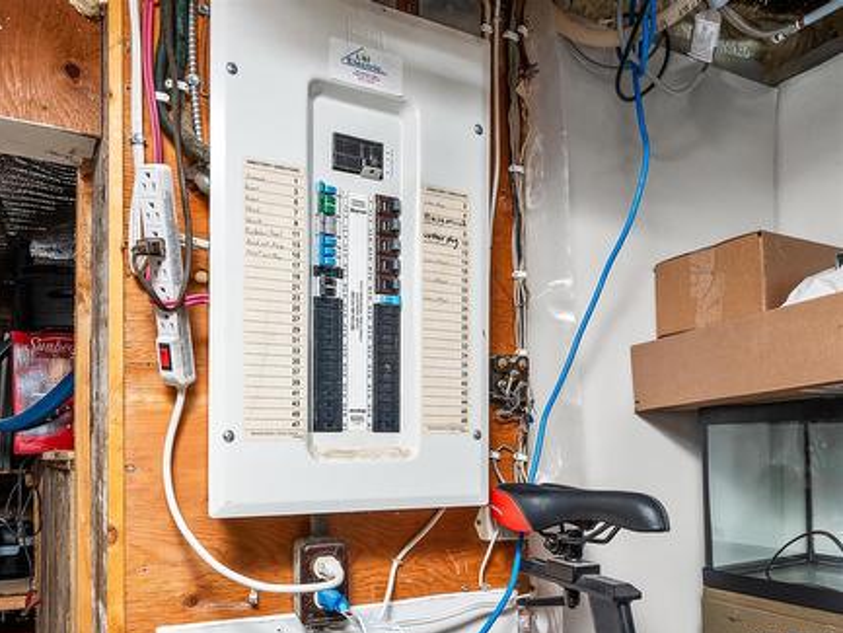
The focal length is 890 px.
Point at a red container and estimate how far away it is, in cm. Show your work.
Pixel: (37, 382)
Edges: (39, 332), (41, 452)
Size in pixels = √((41 − 39)² + (452 − 332)²) = 120 px
Physical size ≈ 25.0 cm
Distance = focal length × physical size / size in pixels = 890 × 25.0 / 120 = 185.4 cm
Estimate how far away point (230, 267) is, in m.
1.261
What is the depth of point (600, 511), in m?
1.287
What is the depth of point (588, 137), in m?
1.749
